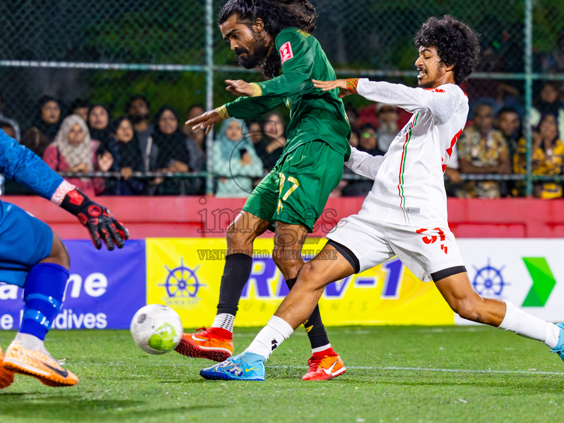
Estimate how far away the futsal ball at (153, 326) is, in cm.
823.4
